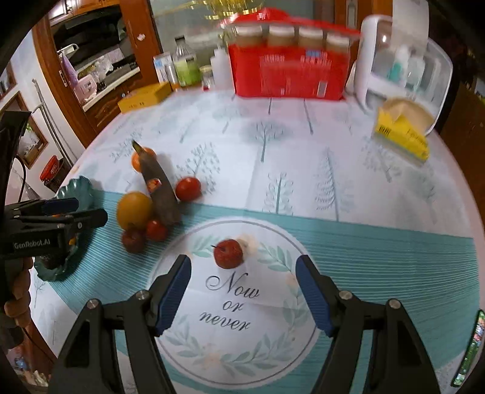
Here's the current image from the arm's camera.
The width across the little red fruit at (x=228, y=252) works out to 3.0 cm.
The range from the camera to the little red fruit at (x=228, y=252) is 18.5 cm.
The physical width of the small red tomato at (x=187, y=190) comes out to 3.5 cm.
